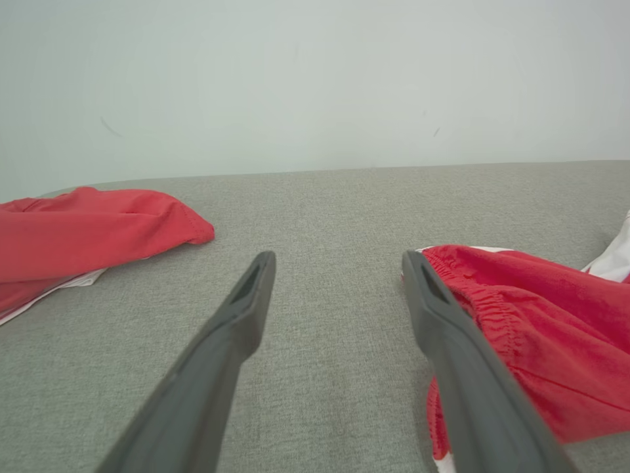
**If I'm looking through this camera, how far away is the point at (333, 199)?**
~36.0 centimetres

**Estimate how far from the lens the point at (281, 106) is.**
~53.6 centimetres

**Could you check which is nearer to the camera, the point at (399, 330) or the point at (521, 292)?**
The point at (521, 292)

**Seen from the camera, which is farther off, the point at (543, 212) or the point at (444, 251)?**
The point at (543, 212)

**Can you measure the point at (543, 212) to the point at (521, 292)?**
~21.4 centimetres

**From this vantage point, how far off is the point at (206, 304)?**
~24.4 centimetres

